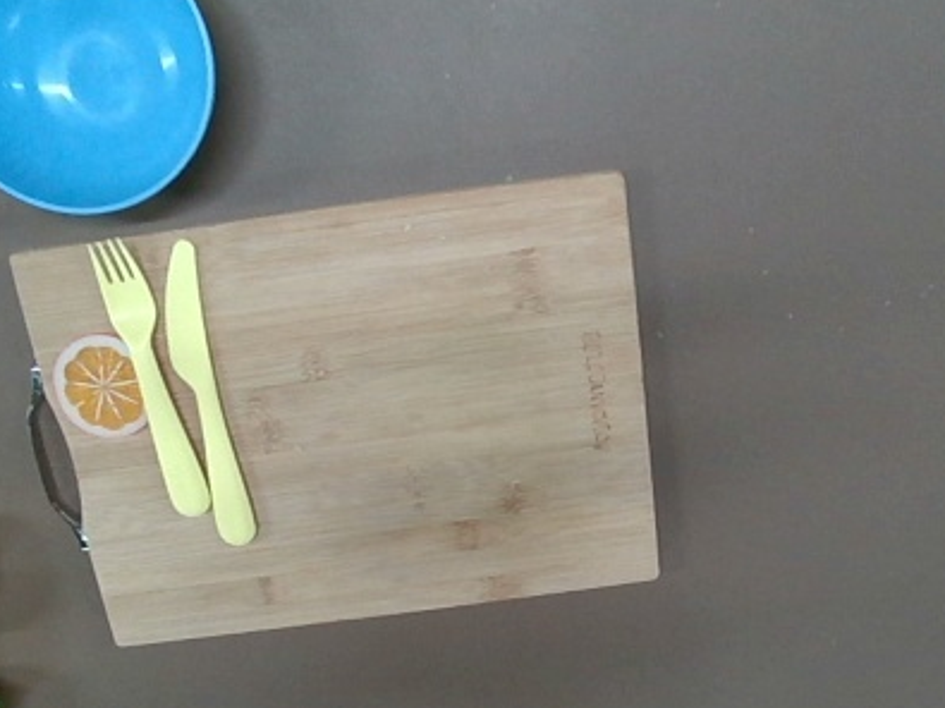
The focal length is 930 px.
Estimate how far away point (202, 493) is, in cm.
52.1
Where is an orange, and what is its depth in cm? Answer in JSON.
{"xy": [96, 388], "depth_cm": 50.5}
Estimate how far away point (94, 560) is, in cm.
53.6
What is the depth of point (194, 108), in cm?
44.4
